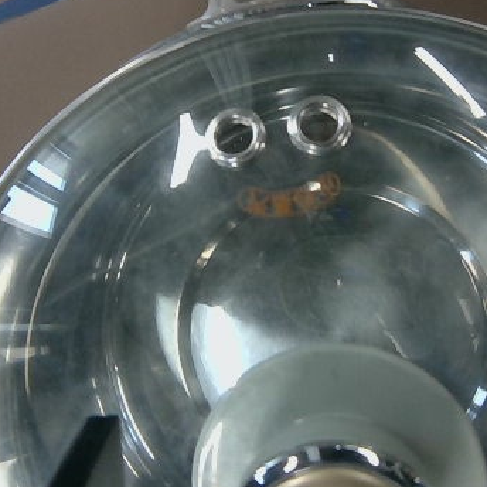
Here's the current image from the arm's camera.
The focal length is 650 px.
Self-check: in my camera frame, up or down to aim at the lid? Judging by the wrist camera, the tool tip reaches alignment with the lid by moving up.
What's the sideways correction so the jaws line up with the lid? The left/right displacement of the lid relative to the tool tip is 4.0 cm to the left.
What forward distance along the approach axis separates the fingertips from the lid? In the pointing direction, the distance still to close between the jaws and the lid is 11.1 cm.
